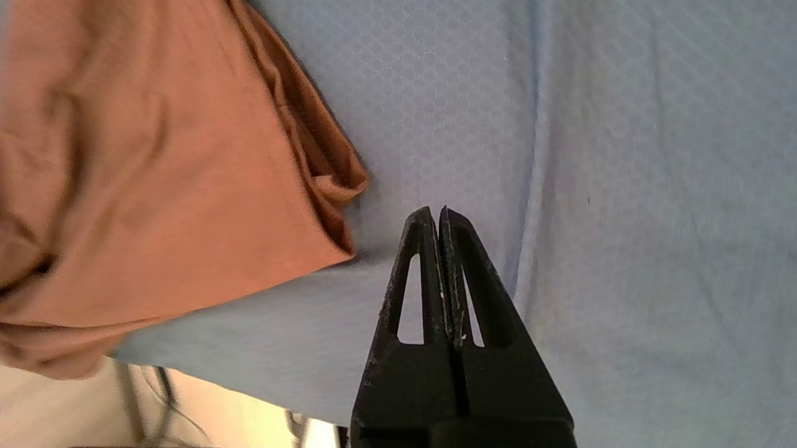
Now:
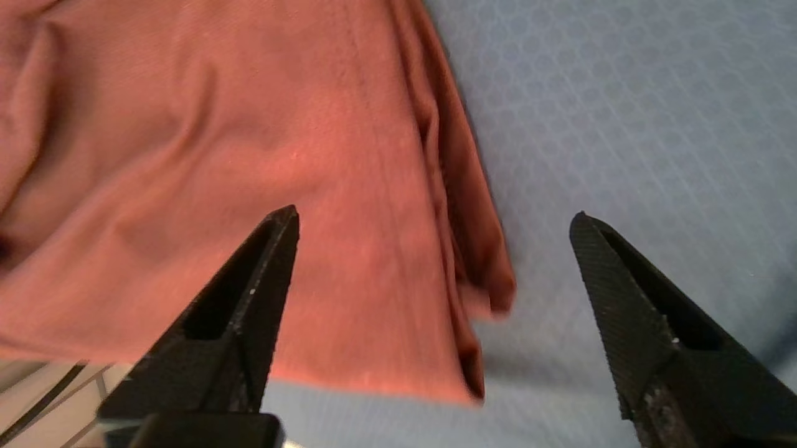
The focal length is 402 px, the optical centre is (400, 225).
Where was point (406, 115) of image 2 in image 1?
[258, 78]
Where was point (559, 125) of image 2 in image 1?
[355, 64]
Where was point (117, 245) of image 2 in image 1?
[121, 229]
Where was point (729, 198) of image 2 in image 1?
[459, 72]
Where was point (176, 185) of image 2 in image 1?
[151, 176]
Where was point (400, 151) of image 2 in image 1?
[259, 100]
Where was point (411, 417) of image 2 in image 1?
[348, 326]
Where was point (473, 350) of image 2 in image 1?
[340, 222]
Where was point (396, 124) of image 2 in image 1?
[254, 85]
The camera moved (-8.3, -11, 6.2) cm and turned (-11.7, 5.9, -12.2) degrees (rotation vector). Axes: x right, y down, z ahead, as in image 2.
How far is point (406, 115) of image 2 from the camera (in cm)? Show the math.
Match in image 1: (258, 78)
Lens distortion: small
Corrected for the turn = (258, 78) rotated by (11.7, -5.9, 12.2) degrees = (240, -70)
Shift in y = -70 − 115 = -185 px
Pixels from centre = -70 − 225 = -295 px
Depth = (focal length × move down − pixels from centre × move ahead) / shift = (402 × (-11) − (-295) × 6.2) / (-185) = (-4422 − (-1829)) / (-185) = -2593 / (-185) = 14.0 cm
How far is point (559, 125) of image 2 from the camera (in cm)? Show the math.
Match in image 1: (355, 64)
Lens distortion: small
Corrected for the turn = (355, 64) rotated by (11.7, -5.9, 12.2) degrees = (354, -56)
Shift in x = 354 − 559 = -205 px
Pixels from centre = 354 − 400 = -46 px
Depth = (focal length × move right − pixels from centre × move ahead) / shift = (402 × (-8.3) − (-46) × 6.2) / (-205) = (-3336.6 − (-285.2)) / (-205) = -3051.4 / (-205) = 14.9 cm
